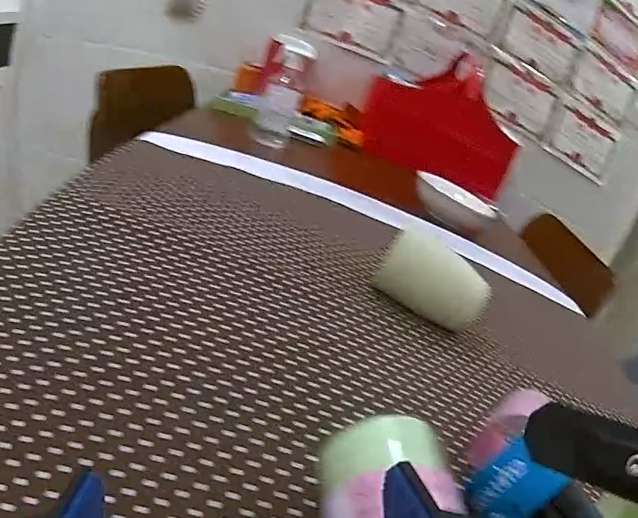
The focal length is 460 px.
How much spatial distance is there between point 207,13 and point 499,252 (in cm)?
98.6

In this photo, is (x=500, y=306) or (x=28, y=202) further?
(x=28, y=202)

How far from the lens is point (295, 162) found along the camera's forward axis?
31.84 inches

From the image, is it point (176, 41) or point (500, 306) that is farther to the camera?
point (176, 41)

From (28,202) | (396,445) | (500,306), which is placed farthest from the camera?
(28,202)

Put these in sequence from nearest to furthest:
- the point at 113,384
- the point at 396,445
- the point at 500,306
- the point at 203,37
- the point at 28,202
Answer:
1. the point at 396,445
2. the point at 113,384
3. the point at 500,306
4. the point at 203,37
5. the point at 28,202

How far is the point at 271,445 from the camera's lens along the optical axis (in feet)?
0.815

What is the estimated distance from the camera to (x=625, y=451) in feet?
0.300

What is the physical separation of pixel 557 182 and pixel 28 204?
70.49 inches

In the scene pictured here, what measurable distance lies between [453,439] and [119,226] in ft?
1.108

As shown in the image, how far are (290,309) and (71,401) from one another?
0.200m

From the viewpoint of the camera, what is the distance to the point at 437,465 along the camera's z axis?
0.646 feet

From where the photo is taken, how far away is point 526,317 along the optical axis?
60.8 cm

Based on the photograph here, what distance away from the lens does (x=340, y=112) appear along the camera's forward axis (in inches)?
48.50

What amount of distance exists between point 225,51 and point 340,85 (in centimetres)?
33.7

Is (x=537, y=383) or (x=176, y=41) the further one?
(x=176, y=41)

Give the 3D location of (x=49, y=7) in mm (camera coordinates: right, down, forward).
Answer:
(-760, -832, 1097)

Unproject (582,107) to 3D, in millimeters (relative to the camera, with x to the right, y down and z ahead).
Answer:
(867, -531, 1277)

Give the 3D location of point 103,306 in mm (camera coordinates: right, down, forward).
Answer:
(-149, 30, 295)

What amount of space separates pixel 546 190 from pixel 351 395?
53.66 inches

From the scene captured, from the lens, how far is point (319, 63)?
1.244 meters

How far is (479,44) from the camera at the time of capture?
47.77 inches

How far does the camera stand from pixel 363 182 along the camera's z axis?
0.864 meters
